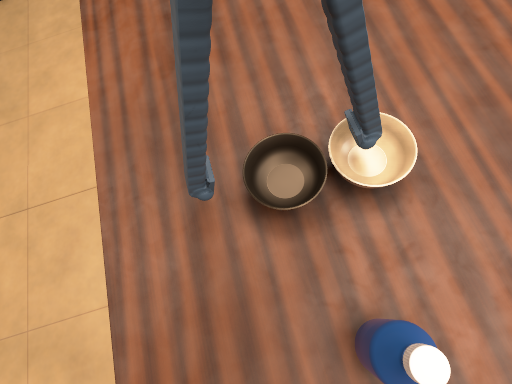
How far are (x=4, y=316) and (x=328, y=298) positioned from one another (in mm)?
1526

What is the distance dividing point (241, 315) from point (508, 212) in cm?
36.0

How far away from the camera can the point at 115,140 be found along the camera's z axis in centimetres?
51.9

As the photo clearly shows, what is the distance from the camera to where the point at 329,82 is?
50.3 cm

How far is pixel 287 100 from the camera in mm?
502

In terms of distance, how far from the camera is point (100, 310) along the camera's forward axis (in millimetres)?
1278

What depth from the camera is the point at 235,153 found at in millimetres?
480

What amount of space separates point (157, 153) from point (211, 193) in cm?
15.6

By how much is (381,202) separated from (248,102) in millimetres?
256

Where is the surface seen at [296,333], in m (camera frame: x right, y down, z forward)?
(0.049, 0.170, 0.380)

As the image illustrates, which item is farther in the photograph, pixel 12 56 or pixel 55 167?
pixel 12 56

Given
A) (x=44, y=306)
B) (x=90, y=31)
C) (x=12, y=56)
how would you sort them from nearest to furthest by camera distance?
(x=90, y=31) → (x=44, y=306) → (x=12, y=56)

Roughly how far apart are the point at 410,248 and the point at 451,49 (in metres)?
0.330

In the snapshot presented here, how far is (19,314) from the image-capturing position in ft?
4.320

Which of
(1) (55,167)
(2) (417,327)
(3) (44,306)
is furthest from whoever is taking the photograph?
(1) (55,167)

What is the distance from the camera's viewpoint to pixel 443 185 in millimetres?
421

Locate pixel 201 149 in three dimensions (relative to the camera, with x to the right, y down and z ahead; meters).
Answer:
(-0.053, -0.042, 0.310)

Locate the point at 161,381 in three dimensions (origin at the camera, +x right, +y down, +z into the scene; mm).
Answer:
(-114, 229, 381)

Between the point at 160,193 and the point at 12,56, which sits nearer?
the point at 160,193

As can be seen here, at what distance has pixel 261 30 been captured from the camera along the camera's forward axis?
56.2cm

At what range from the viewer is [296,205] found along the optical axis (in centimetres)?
41.9

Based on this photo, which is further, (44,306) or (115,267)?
(44,306)

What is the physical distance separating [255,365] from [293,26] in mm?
533
